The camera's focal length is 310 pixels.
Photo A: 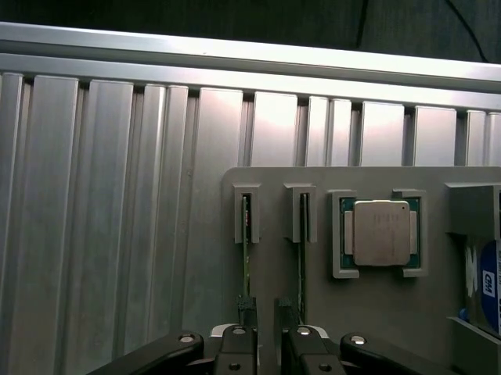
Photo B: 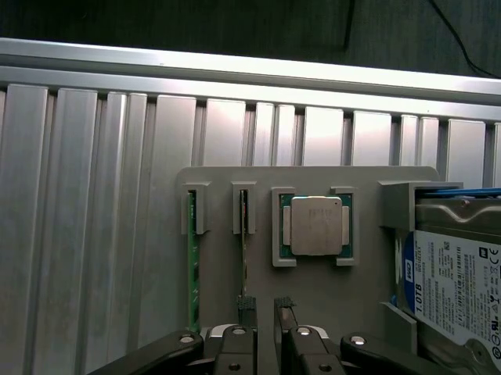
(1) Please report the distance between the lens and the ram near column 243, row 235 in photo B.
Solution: 213 mm.
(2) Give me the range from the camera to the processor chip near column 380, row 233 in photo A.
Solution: 201 mm.
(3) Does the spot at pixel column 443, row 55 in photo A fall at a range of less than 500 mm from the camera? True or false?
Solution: False.
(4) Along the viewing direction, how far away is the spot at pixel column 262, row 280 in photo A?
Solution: 212 mm.
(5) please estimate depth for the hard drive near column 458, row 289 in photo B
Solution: 166 mm.
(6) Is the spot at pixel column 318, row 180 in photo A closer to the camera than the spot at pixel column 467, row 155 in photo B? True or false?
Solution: True.
